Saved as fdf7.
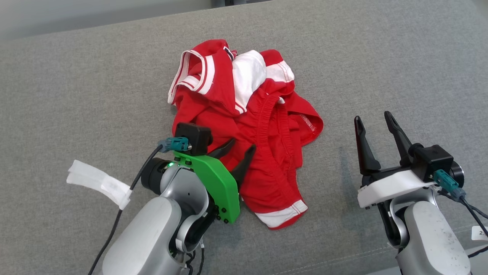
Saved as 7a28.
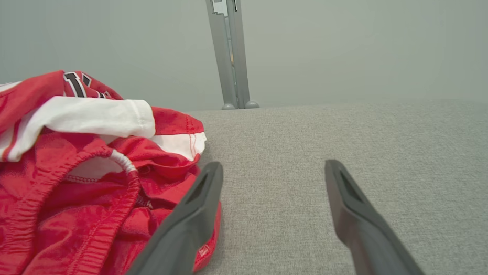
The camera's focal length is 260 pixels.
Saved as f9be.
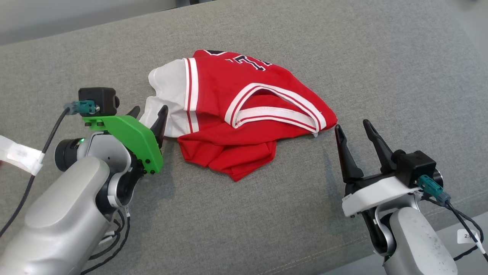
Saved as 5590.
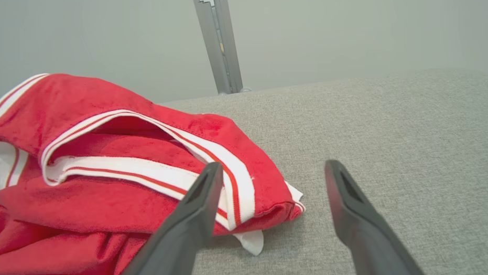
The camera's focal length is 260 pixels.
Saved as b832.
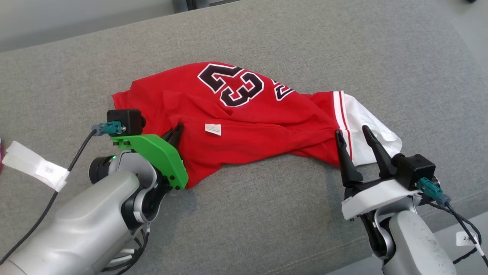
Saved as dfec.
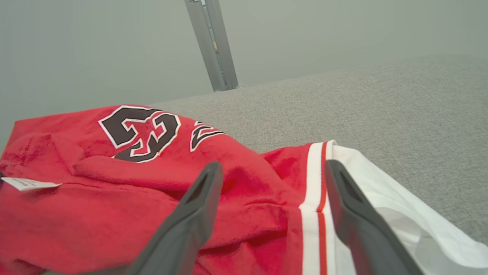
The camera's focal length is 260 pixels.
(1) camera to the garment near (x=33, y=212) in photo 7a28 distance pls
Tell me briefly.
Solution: Estimated at 160 mm.
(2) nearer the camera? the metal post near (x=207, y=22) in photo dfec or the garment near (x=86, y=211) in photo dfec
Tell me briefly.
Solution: The garment, by the look of it.
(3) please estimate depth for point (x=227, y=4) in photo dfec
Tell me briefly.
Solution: 633 mm.
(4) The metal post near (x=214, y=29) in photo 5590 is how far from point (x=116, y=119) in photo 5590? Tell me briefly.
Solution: roughly 515 mm
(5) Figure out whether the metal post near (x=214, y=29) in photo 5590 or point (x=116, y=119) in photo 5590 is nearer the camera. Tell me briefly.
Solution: Point (x=116, y=119) in photo 5590.
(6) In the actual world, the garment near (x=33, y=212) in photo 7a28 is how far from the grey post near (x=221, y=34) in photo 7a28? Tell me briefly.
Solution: Estimated: 570 mm.
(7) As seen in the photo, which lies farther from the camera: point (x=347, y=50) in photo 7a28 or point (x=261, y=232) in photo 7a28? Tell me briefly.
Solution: Point (x=347, y=50) in photo 7a28.
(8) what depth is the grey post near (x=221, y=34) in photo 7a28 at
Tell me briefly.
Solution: Roughly 642 mm.
